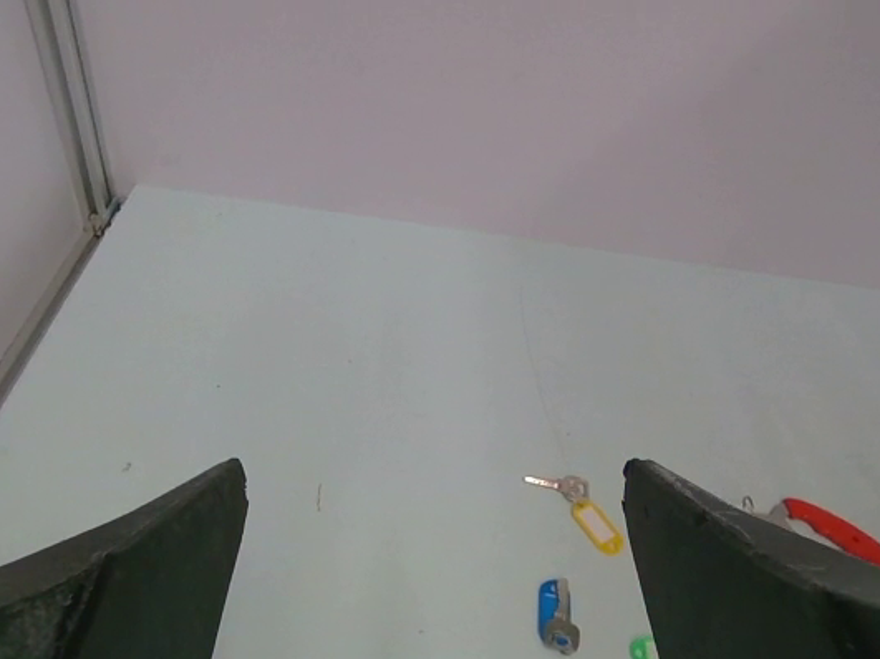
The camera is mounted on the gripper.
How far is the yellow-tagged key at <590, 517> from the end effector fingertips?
37.9 centimetres
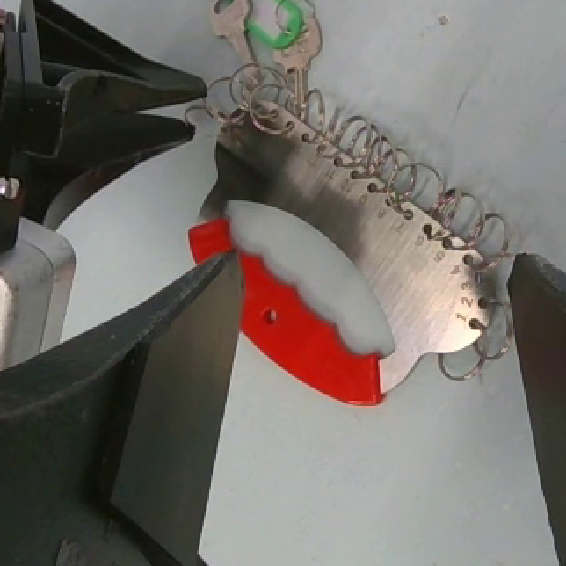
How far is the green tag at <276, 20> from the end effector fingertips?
19.8 centimetres
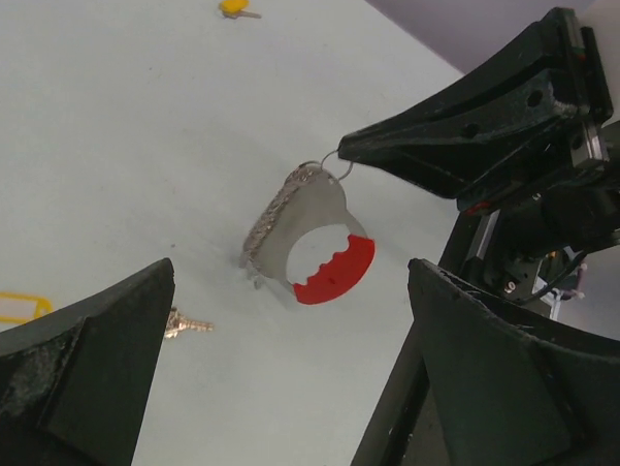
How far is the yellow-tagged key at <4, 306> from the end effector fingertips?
28.4 centimetres
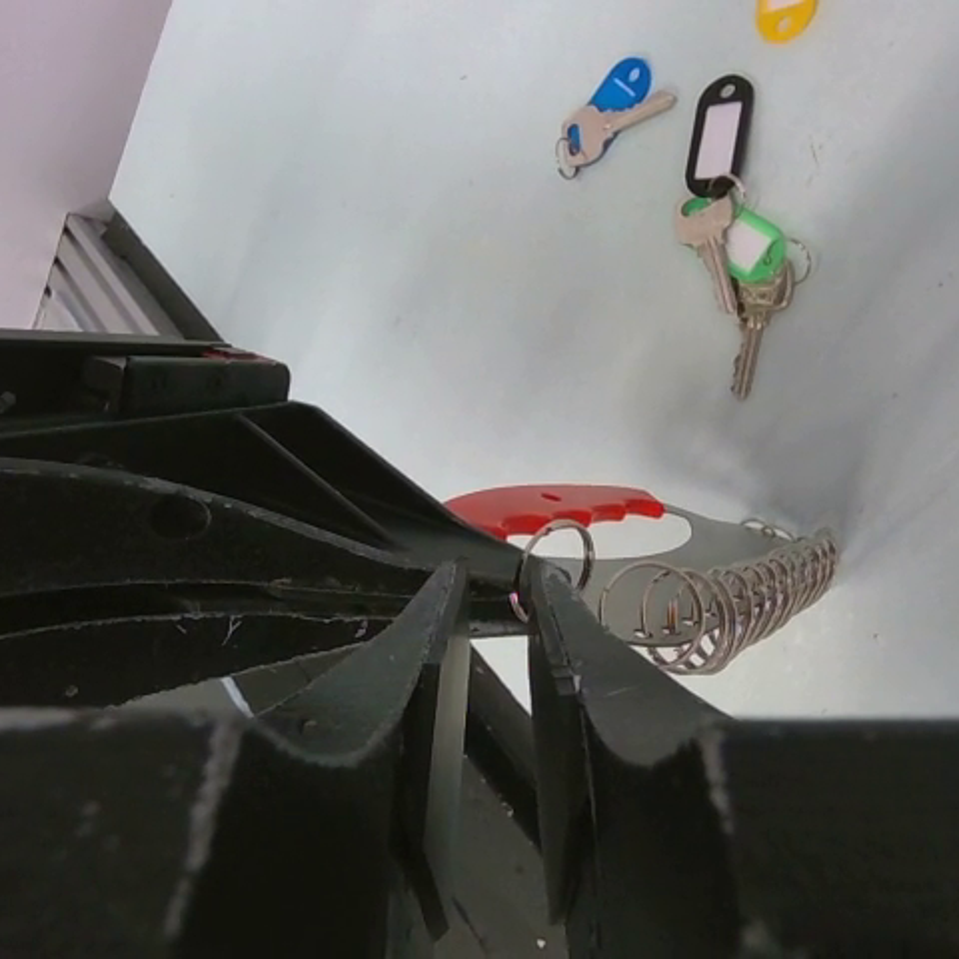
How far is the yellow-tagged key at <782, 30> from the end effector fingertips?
25.3 centimetres
